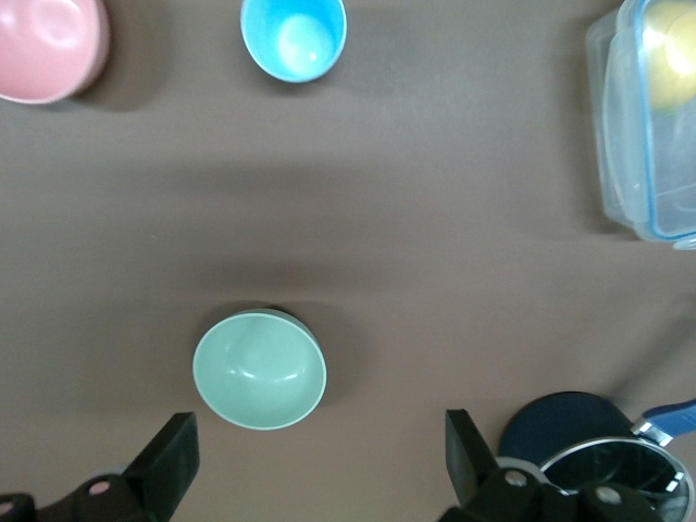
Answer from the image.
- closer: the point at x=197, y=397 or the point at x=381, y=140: The point at x=381, y=140
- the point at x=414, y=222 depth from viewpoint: 426 millimeters
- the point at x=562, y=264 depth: 436 millimeters
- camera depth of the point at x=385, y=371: 479 millimeters
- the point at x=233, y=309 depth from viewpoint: 460 millimeters
